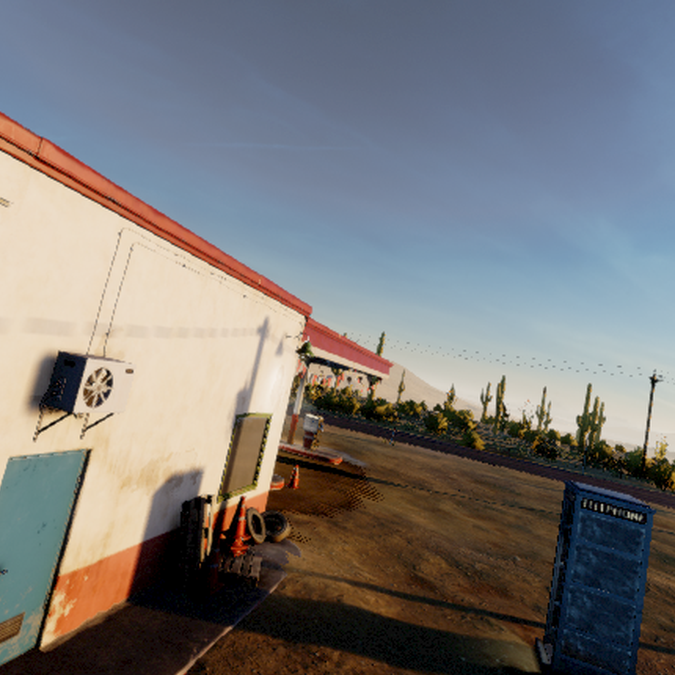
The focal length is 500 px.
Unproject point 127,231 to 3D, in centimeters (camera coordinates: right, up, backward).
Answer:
(-240, 122, -548)

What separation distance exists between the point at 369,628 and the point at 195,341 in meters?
5.06

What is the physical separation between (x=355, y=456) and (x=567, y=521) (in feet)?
54.1

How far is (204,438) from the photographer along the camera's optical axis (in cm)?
819

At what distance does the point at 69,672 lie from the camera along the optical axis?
532 cm

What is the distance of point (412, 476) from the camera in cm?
2276

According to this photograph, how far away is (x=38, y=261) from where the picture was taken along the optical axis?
4419mm

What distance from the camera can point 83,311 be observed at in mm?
5092

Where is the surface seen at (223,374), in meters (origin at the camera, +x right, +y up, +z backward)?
(-1.94, -0.60, -8.39)

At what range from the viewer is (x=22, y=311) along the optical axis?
172 inches

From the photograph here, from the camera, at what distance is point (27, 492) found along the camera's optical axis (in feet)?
16.3

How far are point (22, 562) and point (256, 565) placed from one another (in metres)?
4.49

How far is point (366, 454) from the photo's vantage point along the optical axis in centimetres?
2558

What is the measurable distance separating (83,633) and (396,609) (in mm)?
5075

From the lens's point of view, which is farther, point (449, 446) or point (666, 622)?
point (449, 446)

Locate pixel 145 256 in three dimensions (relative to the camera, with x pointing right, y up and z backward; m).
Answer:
(-2.34, 0.99, -5.86)

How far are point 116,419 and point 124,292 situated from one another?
1.56 m

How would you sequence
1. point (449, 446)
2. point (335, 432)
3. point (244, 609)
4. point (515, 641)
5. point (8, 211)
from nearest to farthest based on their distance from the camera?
point (8, 211), point (244, 609), point (515, 641), point (335, 432), point (449, 446)

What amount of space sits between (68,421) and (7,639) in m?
2.25

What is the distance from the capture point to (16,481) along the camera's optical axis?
4802 mm

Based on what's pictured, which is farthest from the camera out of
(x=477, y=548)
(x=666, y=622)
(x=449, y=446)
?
(x=449, y=446)

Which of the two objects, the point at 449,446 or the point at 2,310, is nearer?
the point at 2,310

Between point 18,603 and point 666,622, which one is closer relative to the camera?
point 18,603
